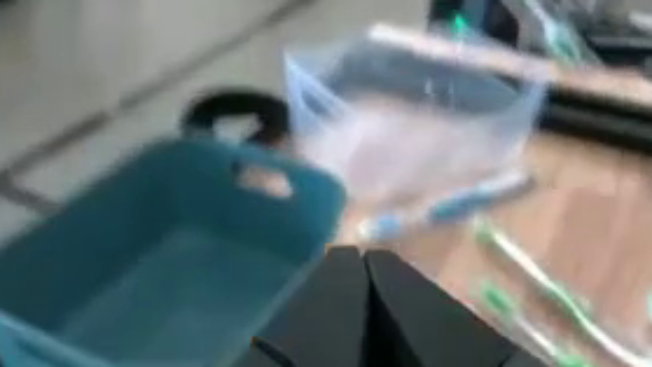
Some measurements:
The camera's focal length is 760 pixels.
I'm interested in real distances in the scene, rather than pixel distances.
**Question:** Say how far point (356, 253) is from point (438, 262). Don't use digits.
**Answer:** four hundred forty-six millimetres

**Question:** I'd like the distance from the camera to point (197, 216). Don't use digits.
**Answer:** five hundred thirty-three millimetres

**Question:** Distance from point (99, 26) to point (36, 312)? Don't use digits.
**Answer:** three thousand eighty-one millimetres

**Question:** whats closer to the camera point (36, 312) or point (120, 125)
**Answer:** point (36, 312)

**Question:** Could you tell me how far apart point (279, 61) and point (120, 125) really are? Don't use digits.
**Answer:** seven hundred seventy-nine millimetres

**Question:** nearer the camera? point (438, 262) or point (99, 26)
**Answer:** point (438, 262)

